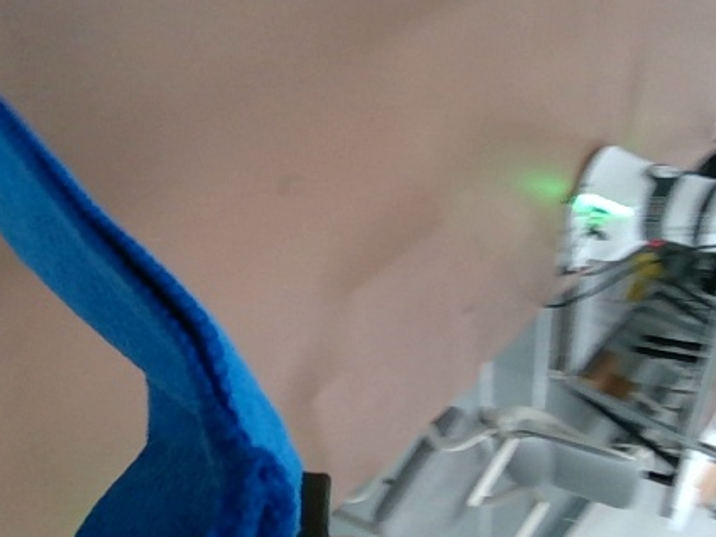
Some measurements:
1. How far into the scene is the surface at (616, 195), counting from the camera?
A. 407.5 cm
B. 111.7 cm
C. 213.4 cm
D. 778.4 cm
B
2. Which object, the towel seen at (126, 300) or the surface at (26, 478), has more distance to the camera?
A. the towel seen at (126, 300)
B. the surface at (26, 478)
B
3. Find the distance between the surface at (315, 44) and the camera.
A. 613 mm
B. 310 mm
A
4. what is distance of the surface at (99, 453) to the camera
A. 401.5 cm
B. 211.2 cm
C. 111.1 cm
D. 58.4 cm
D
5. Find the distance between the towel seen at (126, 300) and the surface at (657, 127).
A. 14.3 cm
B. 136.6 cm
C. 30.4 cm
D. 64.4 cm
B
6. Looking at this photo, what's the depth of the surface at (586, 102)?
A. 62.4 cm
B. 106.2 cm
B
